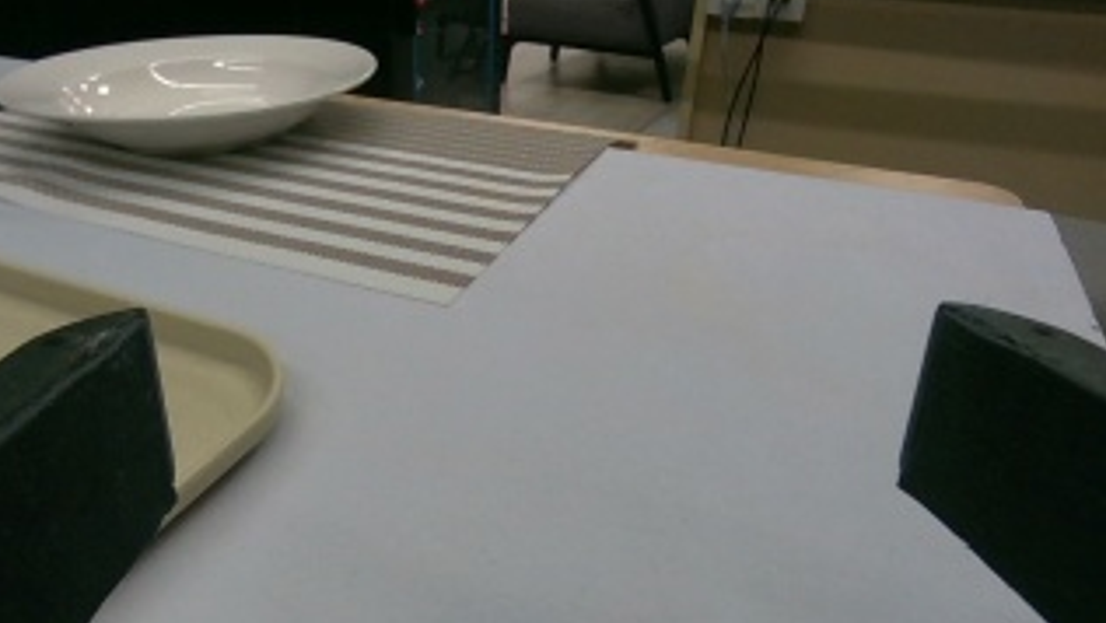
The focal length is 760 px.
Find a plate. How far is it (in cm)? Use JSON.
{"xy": [183, 89], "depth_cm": 50.2}
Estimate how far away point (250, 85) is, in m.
0.502
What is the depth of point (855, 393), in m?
0.234
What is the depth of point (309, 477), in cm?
20.4
